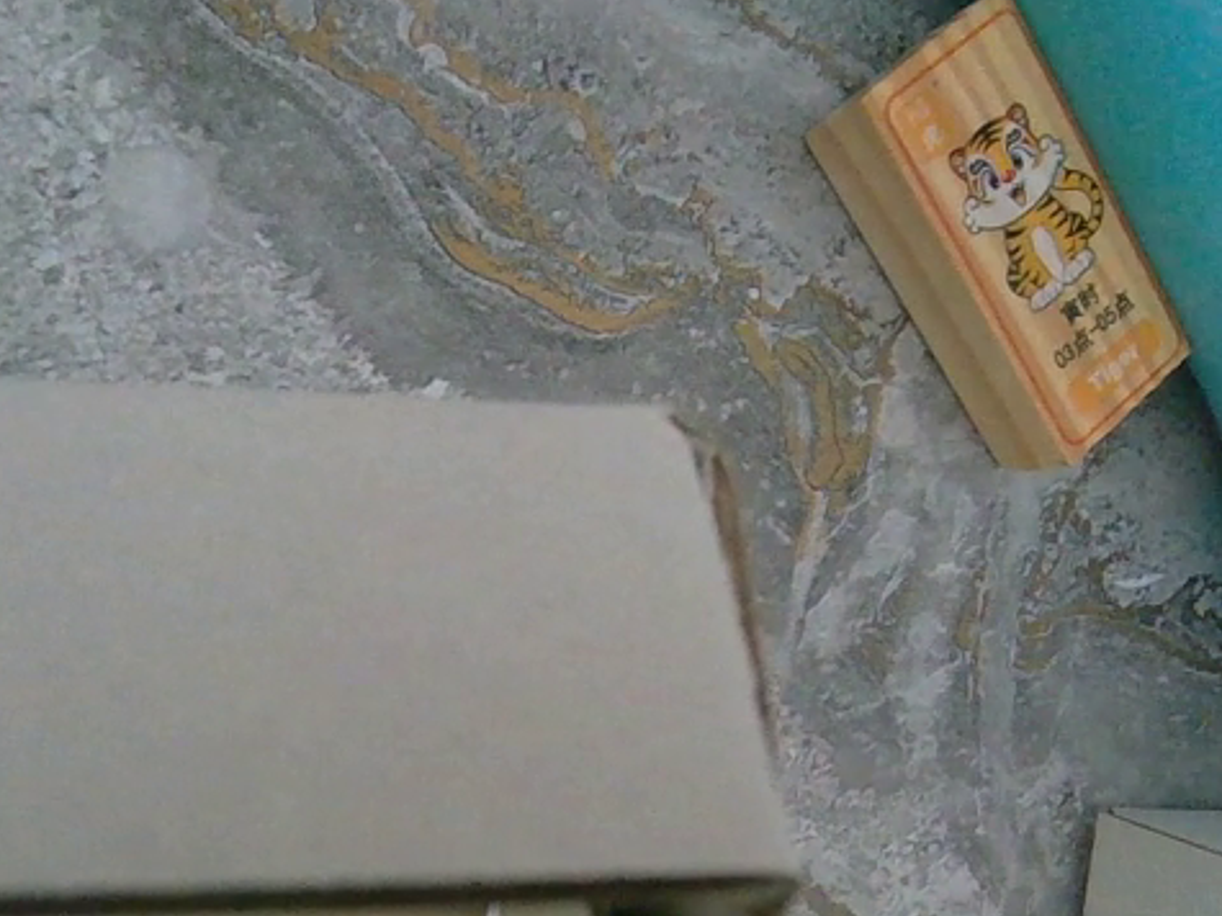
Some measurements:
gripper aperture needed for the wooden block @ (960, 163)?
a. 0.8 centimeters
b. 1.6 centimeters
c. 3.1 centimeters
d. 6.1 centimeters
c
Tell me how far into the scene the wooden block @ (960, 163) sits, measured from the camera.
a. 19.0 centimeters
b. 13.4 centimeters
b
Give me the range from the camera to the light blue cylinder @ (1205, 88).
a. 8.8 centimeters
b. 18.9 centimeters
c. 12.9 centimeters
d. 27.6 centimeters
c
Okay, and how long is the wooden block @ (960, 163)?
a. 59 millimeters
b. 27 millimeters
a
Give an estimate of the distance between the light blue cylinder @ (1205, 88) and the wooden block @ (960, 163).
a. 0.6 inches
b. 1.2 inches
b
